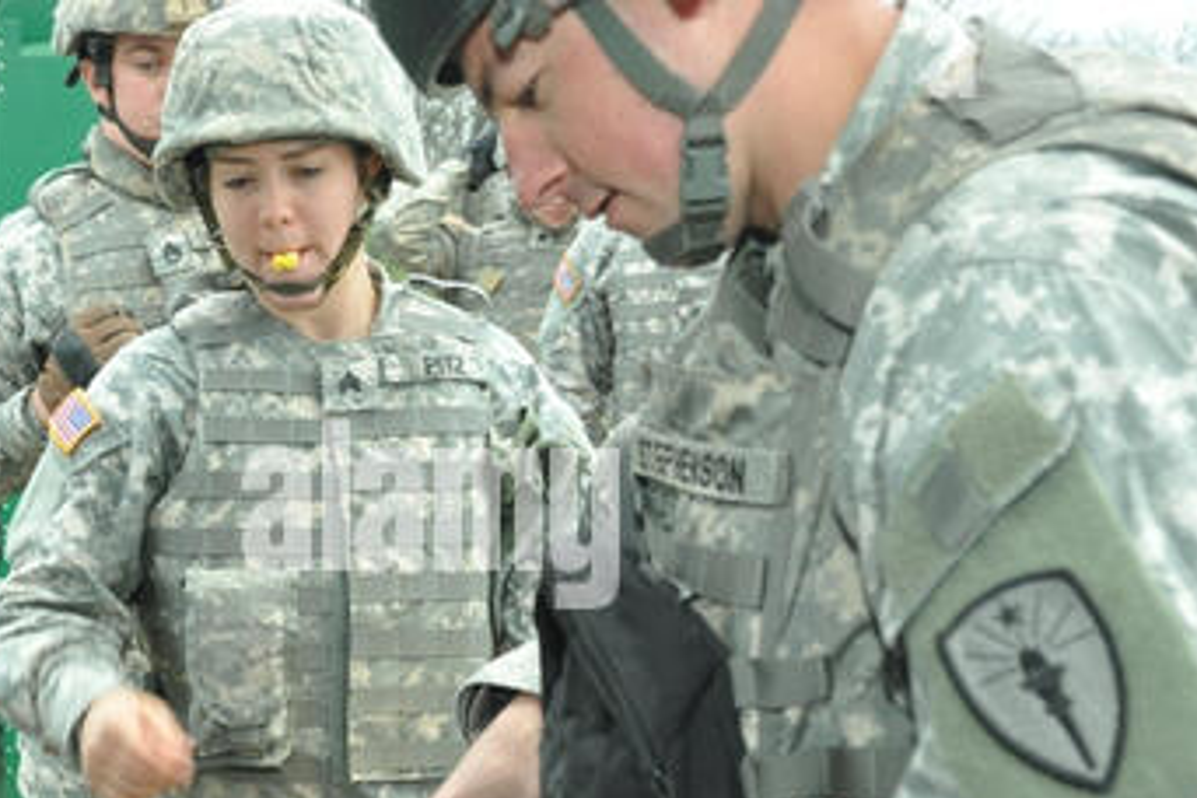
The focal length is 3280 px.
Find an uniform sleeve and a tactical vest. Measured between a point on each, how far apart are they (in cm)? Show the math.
Uniform sleeve: at (85, 551), depth ≈ 319.5 cm
Tactical vest: at (327, 568), depth ≈ 329.9 cm
Gap across the image ≈ 23.2 cm
Depth gap = 329.9 - 319.5 = 10.4 cm
Distance = sqrt(gap across the image^2 + depth gap^2) = sqrt(23.2^2 + 10.4^2) = 25.4 cm
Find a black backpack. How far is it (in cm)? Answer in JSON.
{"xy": [642, 761], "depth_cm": 233.4}
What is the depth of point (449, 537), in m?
3.323
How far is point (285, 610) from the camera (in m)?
3.280
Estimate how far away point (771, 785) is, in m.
2.276
